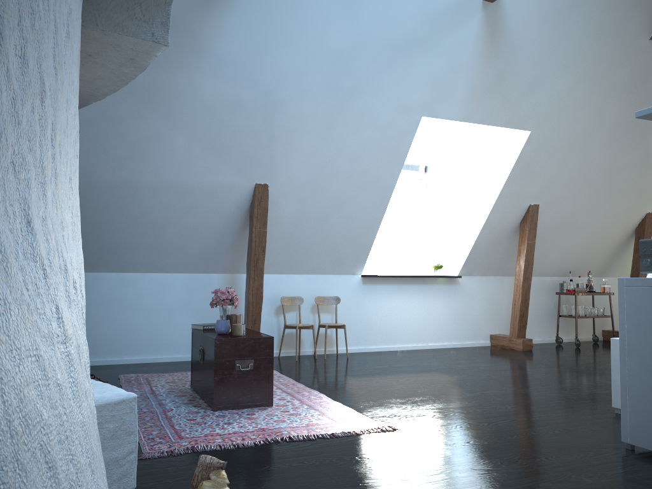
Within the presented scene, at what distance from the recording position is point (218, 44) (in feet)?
15.7

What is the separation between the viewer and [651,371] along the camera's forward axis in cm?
290

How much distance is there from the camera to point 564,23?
222 inches

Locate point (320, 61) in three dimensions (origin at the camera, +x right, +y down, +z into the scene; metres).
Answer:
(-0.05, -1.67, 5.14)

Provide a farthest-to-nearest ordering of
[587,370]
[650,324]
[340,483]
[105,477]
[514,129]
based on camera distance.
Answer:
[514,129] → [587,370] → [650,324] → [340,483] → [105,477]

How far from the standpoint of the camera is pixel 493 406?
4037 millimetres

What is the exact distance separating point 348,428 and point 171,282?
3.35 m

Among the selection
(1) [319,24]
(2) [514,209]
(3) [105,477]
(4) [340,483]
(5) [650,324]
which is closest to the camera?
(3) [105,477]

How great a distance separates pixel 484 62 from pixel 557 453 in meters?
3.99

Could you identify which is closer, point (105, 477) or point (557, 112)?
point (105, 477)

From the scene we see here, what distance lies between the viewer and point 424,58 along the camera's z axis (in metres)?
5.44

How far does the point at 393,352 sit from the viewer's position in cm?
697

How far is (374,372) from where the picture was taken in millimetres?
5450

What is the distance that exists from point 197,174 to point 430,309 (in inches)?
141

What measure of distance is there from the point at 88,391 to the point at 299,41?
473 centimetres

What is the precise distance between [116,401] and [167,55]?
411 cm

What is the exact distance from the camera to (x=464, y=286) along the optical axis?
7.63 metres

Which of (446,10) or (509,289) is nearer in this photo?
(446,10)

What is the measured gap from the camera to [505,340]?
745 cm

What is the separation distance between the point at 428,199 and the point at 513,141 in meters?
6.79

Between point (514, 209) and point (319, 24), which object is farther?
point (514, 209)

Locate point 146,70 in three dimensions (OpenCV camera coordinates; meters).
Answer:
(-1.51, -1.46, 4.74)

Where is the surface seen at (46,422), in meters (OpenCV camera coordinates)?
(-0.22, 0.14, 0.45)
